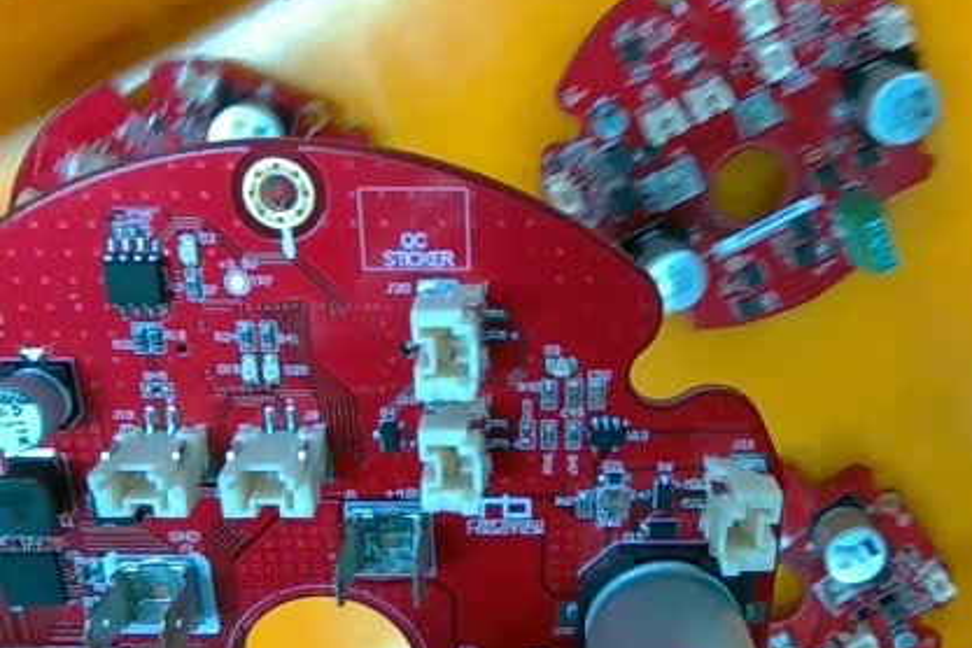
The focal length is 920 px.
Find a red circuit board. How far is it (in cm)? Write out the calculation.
Position in the image: (681, 75)
Endpoints: (613, 9), (889, 241)
Span in pixels = sqrt((889 - 613)^2 + (241 - 9)^2) = 361 px
Physical span ≈ 8.5 cm
Depth = focal length * physical span / span in pixels = 920 * 8.5 / 361 = 21.7 cm
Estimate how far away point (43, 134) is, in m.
0.207
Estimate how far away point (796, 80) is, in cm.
20.7
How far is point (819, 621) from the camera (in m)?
0.266
